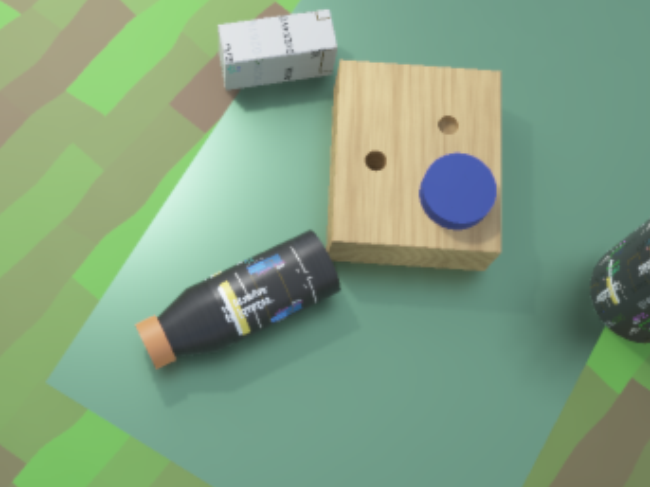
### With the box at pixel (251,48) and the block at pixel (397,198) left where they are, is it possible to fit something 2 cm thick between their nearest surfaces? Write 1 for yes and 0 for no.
0

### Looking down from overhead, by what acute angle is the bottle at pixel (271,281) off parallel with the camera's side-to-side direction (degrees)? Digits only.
28

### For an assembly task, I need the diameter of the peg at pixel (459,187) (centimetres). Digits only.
4

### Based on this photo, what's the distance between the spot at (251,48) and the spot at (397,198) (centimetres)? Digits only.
13

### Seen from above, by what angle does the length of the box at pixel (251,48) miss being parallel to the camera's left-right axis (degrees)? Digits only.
11

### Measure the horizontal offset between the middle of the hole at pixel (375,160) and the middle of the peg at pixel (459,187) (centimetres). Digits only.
5

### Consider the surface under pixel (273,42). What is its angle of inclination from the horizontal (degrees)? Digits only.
0

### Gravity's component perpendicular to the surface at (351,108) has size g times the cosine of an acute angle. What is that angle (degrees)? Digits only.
0

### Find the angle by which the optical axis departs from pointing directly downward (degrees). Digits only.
17

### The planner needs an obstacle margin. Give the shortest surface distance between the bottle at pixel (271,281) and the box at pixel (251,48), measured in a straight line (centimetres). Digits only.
11

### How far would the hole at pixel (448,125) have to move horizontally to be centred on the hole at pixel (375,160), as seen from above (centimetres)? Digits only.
5

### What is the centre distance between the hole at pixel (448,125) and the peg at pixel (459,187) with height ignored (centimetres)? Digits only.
5

